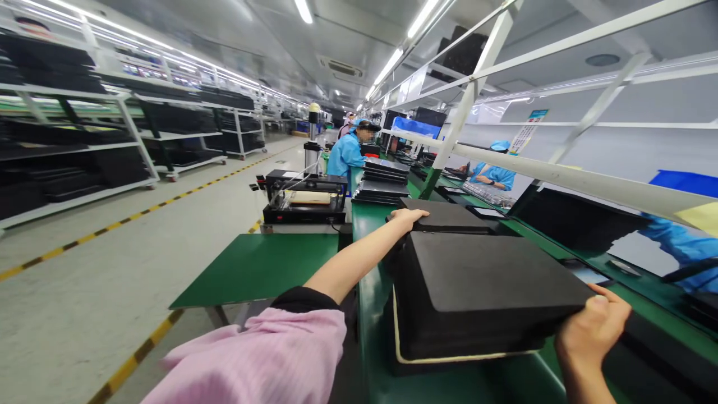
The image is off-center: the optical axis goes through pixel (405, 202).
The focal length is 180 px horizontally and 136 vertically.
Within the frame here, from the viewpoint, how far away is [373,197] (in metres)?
0.955

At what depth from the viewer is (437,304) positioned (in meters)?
0.182

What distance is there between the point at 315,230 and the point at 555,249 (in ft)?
4.160

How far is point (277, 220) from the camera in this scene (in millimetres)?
864

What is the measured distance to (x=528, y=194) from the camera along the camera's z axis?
119.5 centimetres

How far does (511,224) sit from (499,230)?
146 millimetres

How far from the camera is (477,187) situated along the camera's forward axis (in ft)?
5.390

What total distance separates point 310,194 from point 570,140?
1438mm

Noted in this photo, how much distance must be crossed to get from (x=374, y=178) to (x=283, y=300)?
0.886 metres

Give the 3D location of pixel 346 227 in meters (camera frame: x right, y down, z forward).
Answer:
(-0.334, 0.190, 1.007)

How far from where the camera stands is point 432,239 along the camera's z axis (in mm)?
289

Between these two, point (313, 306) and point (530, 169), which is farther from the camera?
point (530, 169)

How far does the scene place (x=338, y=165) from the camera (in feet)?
5.349

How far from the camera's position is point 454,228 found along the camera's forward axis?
1.443ft

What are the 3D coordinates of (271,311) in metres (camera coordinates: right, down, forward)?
(-0.131, 0.141, 0.173)

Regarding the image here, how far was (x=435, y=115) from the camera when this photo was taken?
6.927 feet

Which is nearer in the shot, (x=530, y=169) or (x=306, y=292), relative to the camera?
(x=306, y=292)

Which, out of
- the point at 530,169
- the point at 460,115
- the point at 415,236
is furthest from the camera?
the point at 460,115

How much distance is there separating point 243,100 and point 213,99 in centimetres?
45.2

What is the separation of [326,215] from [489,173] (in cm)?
193.6

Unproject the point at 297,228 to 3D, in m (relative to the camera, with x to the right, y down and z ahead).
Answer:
(-0.583, 0.189, 0.964)

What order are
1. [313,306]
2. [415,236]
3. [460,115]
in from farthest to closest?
[460,115] → [415,236] → [313,306]
